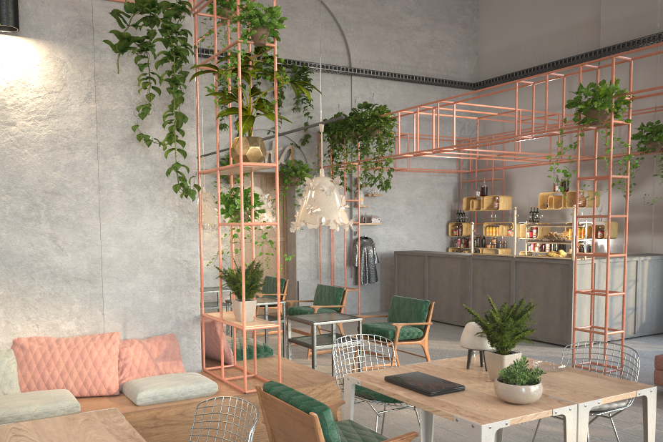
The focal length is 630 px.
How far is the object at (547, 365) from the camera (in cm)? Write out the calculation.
Edges: (532, 364), (565, 369)
Real size: about 21.8 cm
Size in pixels = sqrt((565 - 532)^2 + (369 - 364)^2) = 33 px
Depth = focal length * real size / size in pixels = 630 * 21.8 / 33 = 416.2 cm
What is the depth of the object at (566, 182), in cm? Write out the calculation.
Edges: (567, 169), (564, 192)
Real size: about 41.7 cm
Size in pixels = sqrt((567 - 564)^2 + (192 - 169)^2) = 23 px
Depth = focal length * real size / size in pixels = 630 * 41.7 / 23 = 1142.2 cm
